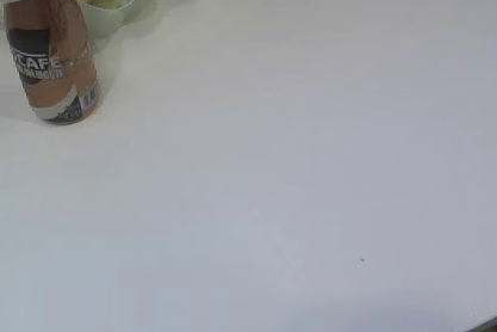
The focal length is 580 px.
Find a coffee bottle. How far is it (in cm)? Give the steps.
Position in the image: (45, 26)
Edge pixels: (13, 58), (87, 41)
Span in the image = √((87 - 13)² + (58 - 41)²) = 76 px
Physical span ≈ 5.5 cm
Depth = focal length × physical span / span in the image = 580 × 5.5 / 76 = 42.0 cm
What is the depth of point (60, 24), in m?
0.41
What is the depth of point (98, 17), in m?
0.51
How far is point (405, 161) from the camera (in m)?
0.43
